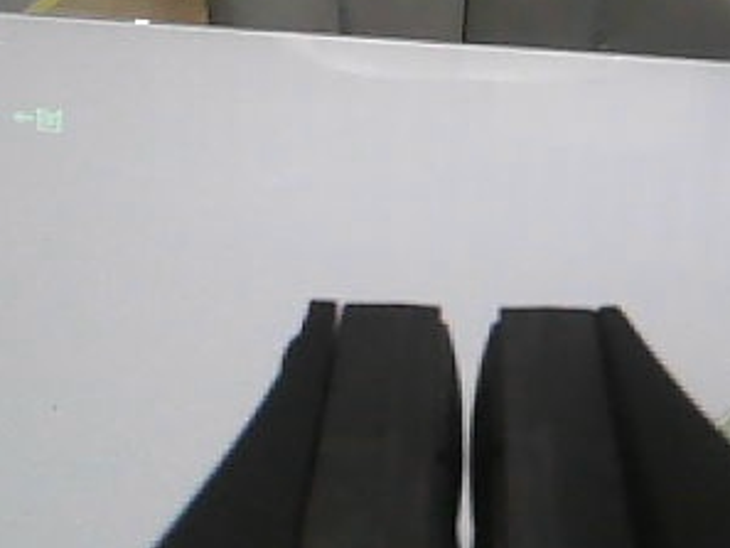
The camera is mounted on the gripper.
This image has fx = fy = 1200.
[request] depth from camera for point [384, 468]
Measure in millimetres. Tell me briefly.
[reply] The camera is separated from point [384, 468] by 91 millimetres.
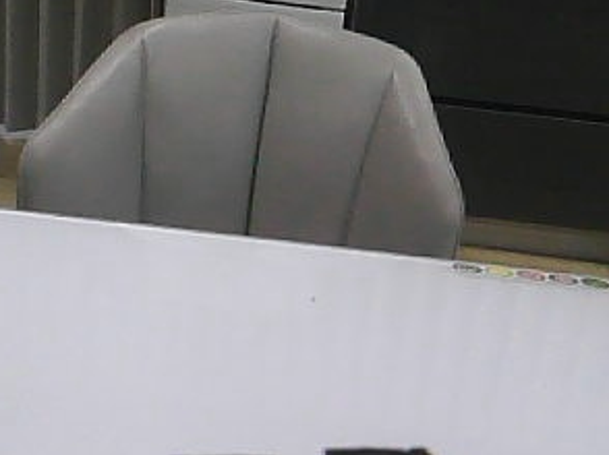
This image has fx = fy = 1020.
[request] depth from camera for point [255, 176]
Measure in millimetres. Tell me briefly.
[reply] The camera is separated from point [255, 176] by 1193 millimetres.
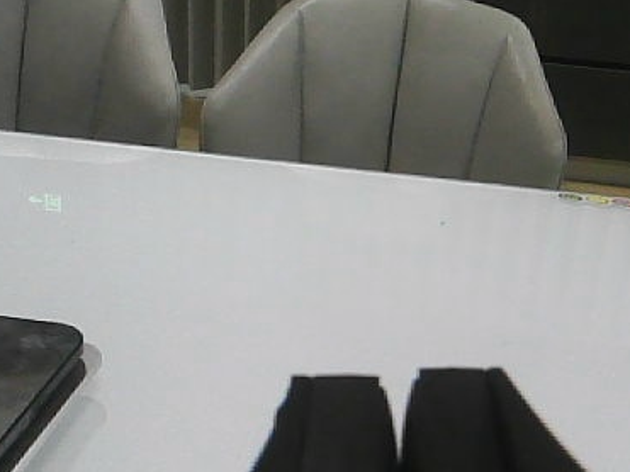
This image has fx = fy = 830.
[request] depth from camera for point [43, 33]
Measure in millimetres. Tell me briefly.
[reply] The camera is separated from point [43, 33] by 1205 millimetres.
